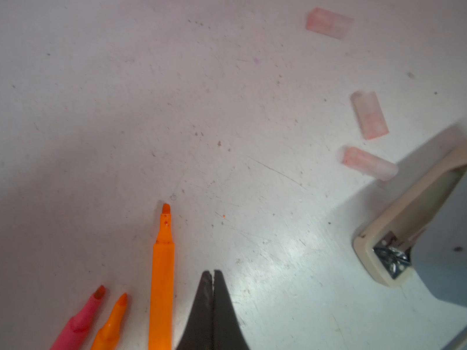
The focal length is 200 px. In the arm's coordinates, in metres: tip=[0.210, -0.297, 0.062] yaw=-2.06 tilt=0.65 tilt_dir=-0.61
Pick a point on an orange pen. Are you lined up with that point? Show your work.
Orange pen: pixel (163, 254)
Where the gripper would land if lowered straight down: (202, 257)
Gap right in the image: about -0.028 m
Gap up in the image: about 0.006 m
Image right, in the arm's axes = (cos(yaw), sin(yaw)) = (cos(-2.06), sin(-2.06)) = (-0.470, -0.883)
Image up, in the arm's axes = (-sin(yaw), cos(yaw)) = (0.883, -0.470)
Move = gap right * image right + gap up * image up = -0.028 * (-0.470, -0.883) + 0.006 * (0.883, -0.470) = (0.018, 0.022) m
New position = tip + move = (0.210, -0.297) + (0.018, 0.022) = (0.228, -0.275) m
Distance to move = sqrt(0.018^2 + 0.022^2) = 0.028 m
Lined up (within 0.02 m)? 0.028 >= 0.02, so no
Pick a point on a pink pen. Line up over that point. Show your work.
Pink pen: pixel (79, 326)
Where the gripper would land if lowered straight down: (202, 257)
Gap right in the image: about -0.082 m
Gap up in the image: about -0.036 m
Image right, in the arm's axes = (cos(yaw), sin(yaw)) = (cos(-2.06), sin(-2.06)) = (-0.470, -0.883)
Image up, in the arm's axes = (-sin(yaw), cos(yaw)) = (0.883, -0.470)
Move = gap right * image right + gap up * image up = -0.082 * (-0.470, -0.883) + (-0.036) * (0.883, -0.470) = (0.007, 0.089) m
New position = tip + move = (0.210, -0.297) + (0.007, 0.089) = (0.217, -0.208) m
Distance to move = sqrt(0.007^2 + 0.089^2) = 0.089 m
Lined up before moving (within 0.02 m)? 0.089 >= 0.02, so no
